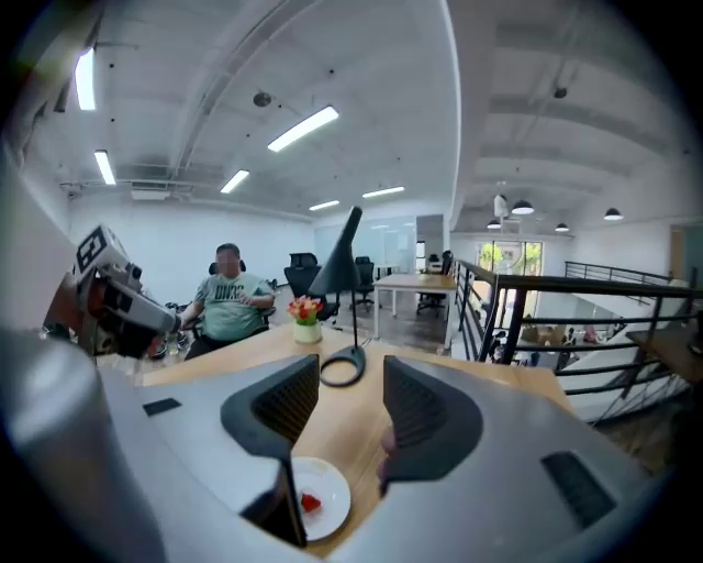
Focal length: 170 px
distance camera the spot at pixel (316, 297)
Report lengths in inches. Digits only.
73.6
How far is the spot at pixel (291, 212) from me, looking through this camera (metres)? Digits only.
5.721
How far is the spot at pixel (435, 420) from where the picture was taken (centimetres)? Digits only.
4.8
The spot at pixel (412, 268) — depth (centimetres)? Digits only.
505.6
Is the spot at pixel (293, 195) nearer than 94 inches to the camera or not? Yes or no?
no
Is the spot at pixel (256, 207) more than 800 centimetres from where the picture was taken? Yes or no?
no
